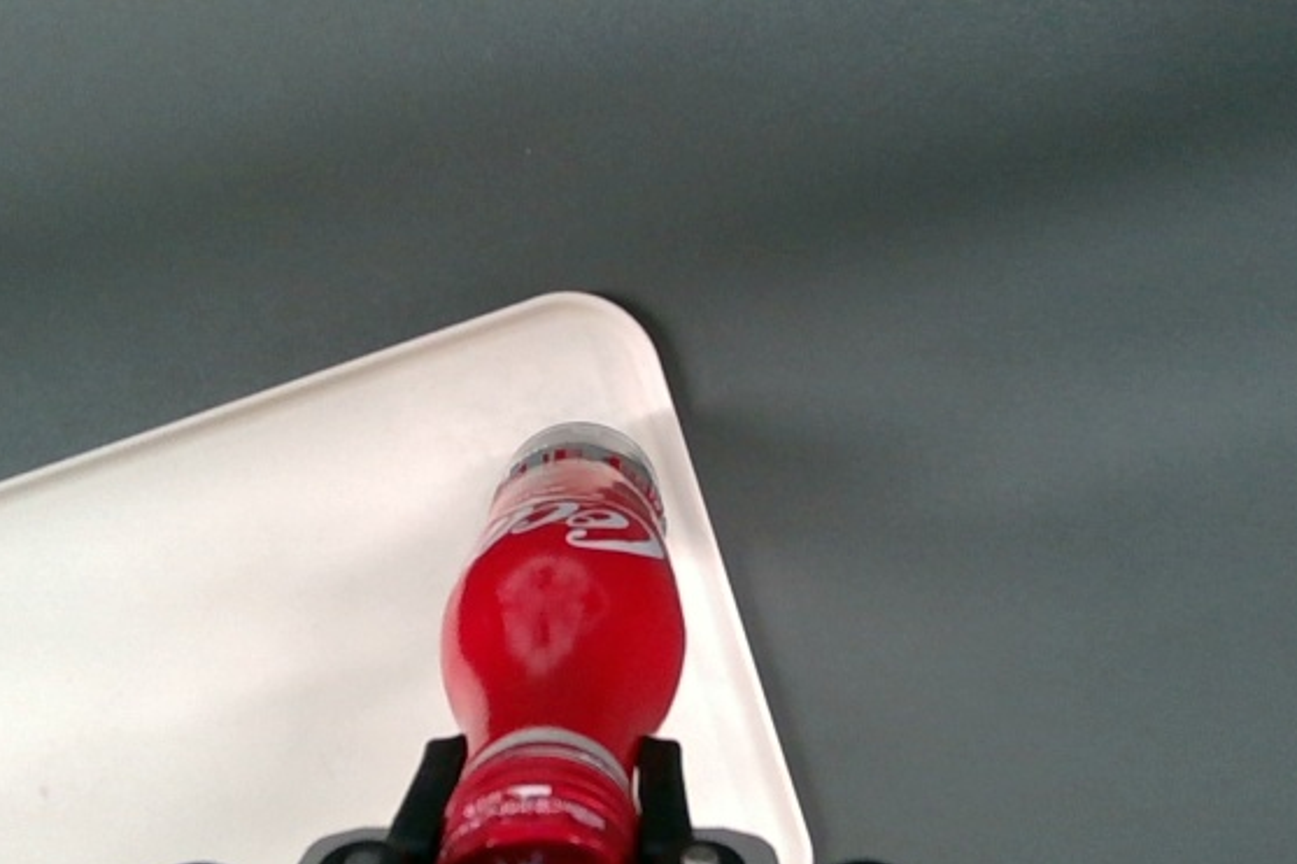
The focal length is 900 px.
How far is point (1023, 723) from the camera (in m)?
0.344
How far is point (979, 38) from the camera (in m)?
0.303
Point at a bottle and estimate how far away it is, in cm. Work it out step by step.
Position in the image: (564, 622)
Edges: (450, 703), (667, 709)
Size in pixels = √((667 - 450)² + (709 - 703)²) = 217 px
Actual size ≈ 4.0 cm
Depth = focal length × actual size / size in pixels = 900 × 4.0 / 217 = 16.6 cm
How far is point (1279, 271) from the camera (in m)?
0.311
